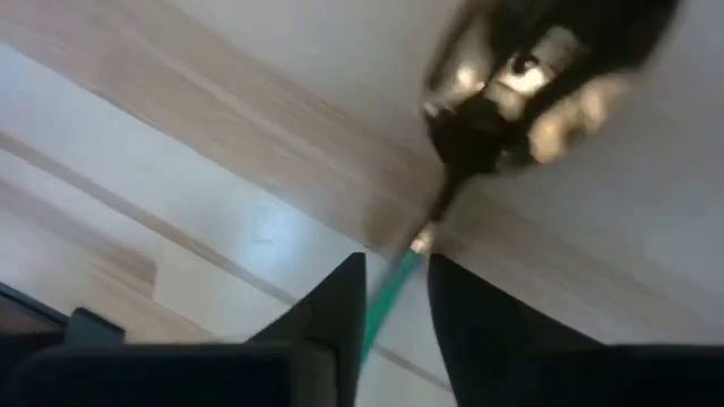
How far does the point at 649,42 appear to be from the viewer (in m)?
0.067

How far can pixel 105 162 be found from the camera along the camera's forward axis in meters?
0.129

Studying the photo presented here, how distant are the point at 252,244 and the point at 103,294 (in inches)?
4.50

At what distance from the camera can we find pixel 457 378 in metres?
0.083

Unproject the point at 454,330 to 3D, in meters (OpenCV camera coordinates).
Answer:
(0.020, 0.029, 0.083)

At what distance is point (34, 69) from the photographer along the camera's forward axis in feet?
0.379

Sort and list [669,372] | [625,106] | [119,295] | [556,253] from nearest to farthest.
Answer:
[669,372]
[625,106]
[556,253]
[119,295]

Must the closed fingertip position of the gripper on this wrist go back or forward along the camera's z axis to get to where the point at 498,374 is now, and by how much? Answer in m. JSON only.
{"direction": "back", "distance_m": 0.046}

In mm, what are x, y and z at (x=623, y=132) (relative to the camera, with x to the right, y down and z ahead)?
(55, -15, 78)

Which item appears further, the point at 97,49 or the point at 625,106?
the point at 97,49

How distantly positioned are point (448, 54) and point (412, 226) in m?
0.048

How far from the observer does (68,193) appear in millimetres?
145

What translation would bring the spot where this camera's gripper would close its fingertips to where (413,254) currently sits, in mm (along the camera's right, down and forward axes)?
(4, -3, 3)

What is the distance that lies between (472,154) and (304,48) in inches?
1.86

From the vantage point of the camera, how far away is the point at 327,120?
0.317 feet

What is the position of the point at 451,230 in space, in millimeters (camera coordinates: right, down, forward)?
(24, 7, 103)

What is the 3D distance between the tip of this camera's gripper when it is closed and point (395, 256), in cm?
0.6

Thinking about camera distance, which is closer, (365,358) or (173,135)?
(173,135)

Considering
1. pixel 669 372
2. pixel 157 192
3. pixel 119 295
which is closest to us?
pixel 669 372

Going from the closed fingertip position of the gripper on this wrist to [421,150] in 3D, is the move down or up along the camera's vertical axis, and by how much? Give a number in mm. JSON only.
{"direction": "up", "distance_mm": 32}

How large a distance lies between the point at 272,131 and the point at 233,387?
0.257 ft

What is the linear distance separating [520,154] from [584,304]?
0.175 ft

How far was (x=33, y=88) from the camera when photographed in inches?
4.73

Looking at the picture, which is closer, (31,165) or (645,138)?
(645,138)

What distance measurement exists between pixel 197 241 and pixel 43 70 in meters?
0.072

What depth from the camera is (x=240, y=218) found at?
0.409ft

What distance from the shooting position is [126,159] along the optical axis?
0.126m
